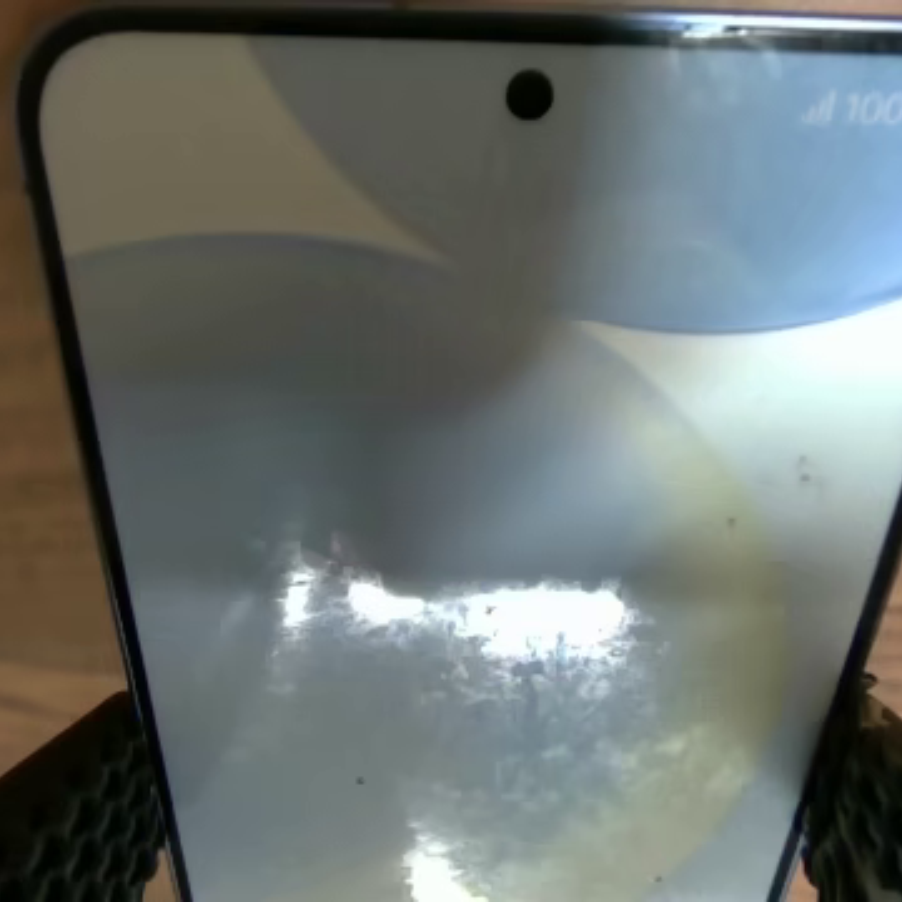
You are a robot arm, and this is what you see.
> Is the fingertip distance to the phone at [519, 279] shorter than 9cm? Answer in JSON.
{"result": true}
